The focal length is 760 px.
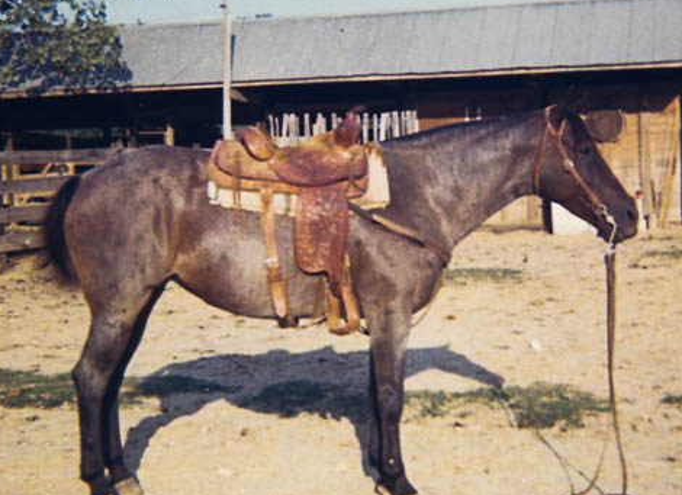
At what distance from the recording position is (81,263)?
427 cm

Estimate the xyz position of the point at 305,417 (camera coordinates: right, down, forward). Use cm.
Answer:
(-26, 127, 565)

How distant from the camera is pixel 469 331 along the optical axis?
8090 millimetres

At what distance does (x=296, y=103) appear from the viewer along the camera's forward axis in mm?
19722

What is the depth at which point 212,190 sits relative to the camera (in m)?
4.24

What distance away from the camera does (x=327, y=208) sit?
4.17 meters

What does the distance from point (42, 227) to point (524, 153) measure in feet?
9.31

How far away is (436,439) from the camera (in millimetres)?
5103

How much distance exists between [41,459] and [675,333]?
5.99 m

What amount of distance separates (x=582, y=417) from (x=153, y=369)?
3.86m

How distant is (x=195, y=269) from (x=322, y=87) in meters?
15.5

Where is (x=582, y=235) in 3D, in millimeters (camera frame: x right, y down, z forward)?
(5153, -248, 16122)

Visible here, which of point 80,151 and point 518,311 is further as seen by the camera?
point 80,151

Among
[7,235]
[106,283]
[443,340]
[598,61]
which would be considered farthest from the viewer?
[598,61]

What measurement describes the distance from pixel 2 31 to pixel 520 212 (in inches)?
513

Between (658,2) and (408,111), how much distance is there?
6.71 m

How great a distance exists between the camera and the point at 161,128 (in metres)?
20.4

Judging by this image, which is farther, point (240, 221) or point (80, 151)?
point (80, 151)

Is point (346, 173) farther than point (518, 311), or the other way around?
point (518, 311)

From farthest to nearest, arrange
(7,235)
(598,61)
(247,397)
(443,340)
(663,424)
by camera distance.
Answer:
(598,61) → (7,235) → (443,340) → (247,397) → (663,424)

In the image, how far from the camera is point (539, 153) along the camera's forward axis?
428cm

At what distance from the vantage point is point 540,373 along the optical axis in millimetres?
6518

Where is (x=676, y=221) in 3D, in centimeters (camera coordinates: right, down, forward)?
(765, -60, 1719)
